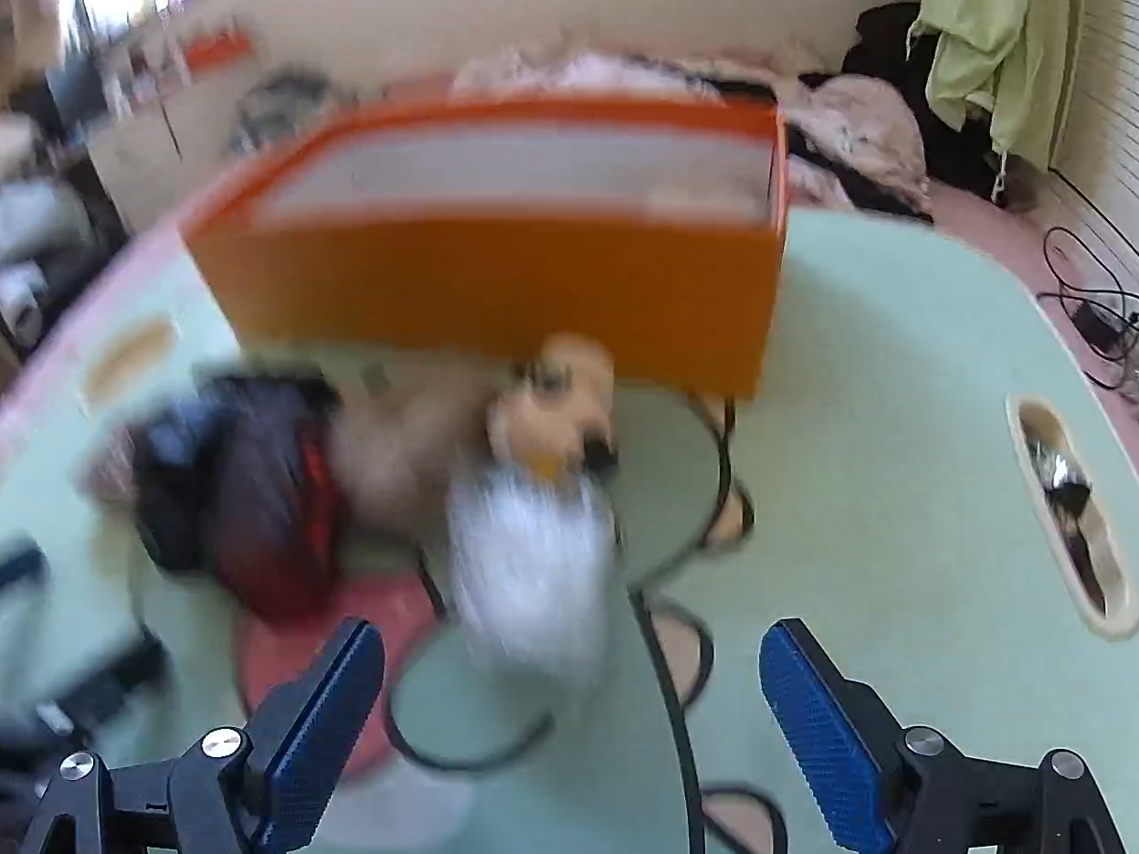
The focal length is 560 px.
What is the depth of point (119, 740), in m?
0.12
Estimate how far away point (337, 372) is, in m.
0.21
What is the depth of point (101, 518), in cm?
17.4
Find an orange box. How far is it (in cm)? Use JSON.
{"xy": [477, 226], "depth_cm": 14.8}
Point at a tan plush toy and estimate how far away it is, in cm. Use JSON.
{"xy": [553, 424], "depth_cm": 14.0}
